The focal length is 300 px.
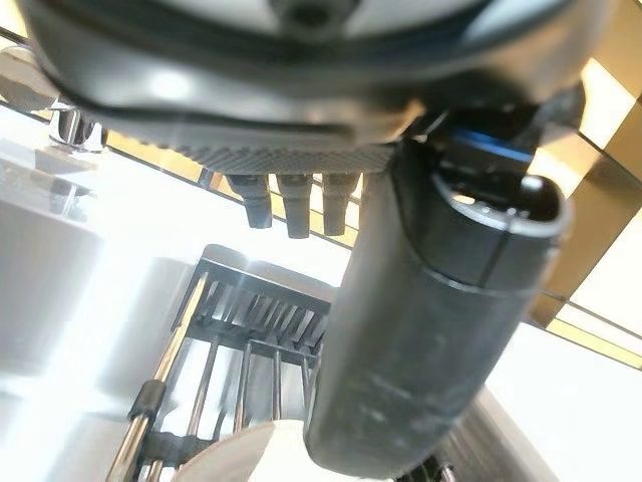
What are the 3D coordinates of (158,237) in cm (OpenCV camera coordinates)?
(-16.0, -1.5, 27.8)

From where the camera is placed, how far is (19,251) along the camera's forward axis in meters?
0.248

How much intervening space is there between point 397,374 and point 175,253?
0.874 feet

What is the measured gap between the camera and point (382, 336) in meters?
0.063

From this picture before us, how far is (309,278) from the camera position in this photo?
0.340 m

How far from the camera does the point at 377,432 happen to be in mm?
76

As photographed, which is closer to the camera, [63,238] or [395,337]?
[395,337]

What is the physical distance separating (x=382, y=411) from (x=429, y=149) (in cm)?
5.9

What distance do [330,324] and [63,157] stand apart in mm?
359

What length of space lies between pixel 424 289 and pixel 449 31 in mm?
40

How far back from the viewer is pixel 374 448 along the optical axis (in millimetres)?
80

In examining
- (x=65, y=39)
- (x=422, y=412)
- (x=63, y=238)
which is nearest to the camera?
(x=65, y=39)

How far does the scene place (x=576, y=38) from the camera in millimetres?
44

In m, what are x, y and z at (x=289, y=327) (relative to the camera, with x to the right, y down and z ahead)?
(-0.047, 0.077, 0.317)

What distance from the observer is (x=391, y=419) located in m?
0.073

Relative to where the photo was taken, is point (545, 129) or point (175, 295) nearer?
point (545, 129)

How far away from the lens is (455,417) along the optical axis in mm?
73

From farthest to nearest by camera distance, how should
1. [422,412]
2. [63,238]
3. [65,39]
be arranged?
[63,238] > [422,412] > [65,39]

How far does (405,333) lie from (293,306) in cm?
26.2

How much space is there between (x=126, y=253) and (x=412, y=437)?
0.921 ft

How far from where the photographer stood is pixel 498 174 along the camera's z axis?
0.172 feet

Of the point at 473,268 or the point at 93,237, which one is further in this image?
the point at 93,237

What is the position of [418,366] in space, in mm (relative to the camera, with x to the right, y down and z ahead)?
(18, 23, 64)
